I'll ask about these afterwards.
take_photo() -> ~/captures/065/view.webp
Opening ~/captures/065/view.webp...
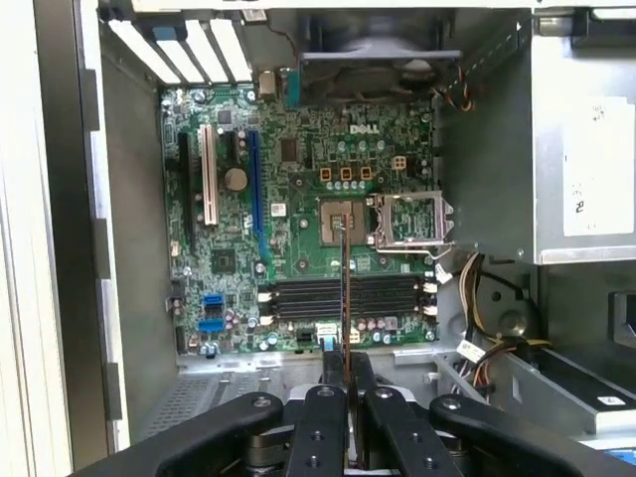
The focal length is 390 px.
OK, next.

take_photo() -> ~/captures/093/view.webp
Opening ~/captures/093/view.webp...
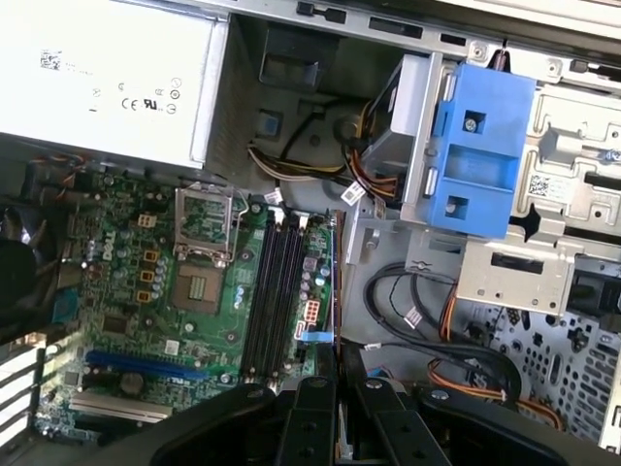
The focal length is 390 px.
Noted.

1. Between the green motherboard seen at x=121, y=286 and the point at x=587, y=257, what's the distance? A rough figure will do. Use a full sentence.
The Euclidean distance from the green motherboard seen at x=121, y=286 to the point at x=587, y=257 measures 35cm.
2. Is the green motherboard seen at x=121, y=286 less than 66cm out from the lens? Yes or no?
yes
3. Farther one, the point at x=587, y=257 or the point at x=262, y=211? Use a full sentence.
When the point at x=587, y=257 and the point at x=262, y=211 are compared by camera distance, the farther is the point at x=262, y=211.
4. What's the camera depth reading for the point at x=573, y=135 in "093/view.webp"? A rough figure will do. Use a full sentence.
From the lens, the point at x=573, y=135 in "093/view.webp" is about 20cm away.
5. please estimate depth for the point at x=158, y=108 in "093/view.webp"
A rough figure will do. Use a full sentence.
The point at x=158, y=108 in "093/view.webp" has a depth from the camera of 20cm.
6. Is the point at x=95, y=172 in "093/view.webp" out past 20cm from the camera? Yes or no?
yes
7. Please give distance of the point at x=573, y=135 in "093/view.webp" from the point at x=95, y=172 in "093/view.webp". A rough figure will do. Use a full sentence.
A straight line from the point at x=573, y=135 in "093/view.webp" to the point at x=95, y=172 in "093/view.webp" would be 36cm long.
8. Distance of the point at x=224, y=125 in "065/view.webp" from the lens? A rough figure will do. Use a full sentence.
The camera sees the point at x=224, y=125 in "065/view.webp" at a depth of 35cm.
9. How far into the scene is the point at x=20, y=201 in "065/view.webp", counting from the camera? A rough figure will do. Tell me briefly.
The point at x=20, y=201 in "065/view.webp" is at a depth of 36cm.
